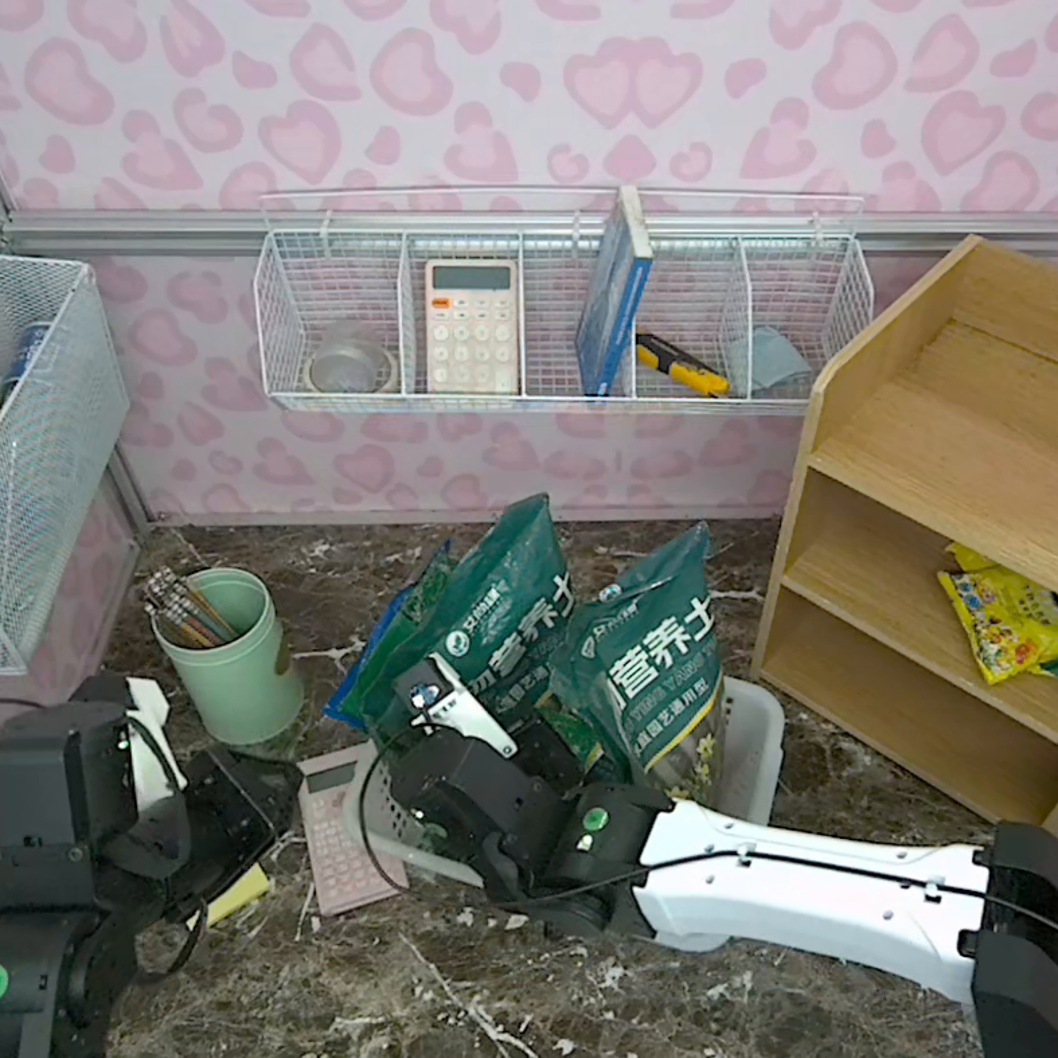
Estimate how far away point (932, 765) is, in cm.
99.6
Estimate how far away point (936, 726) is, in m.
1.021
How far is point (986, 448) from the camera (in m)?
0.840
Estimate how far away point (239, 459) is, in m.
1.209
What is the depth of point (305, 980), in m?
0.881
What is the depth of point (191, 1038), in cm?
85.0
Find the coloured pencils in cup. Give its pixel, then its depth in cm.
(190, 615), 93.1 cm
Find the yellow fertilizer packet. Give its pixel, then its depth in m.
(1015, 627), 0.864 m
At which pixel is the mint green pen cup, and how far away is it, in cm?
(250, 690), 97.4 cm
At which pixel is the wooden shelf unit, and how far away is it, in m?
(1025, 500), 0.795 m
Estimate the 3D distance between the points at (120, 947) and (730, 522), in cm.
90.5
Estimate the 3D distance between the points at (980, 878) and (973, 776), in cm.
53.7
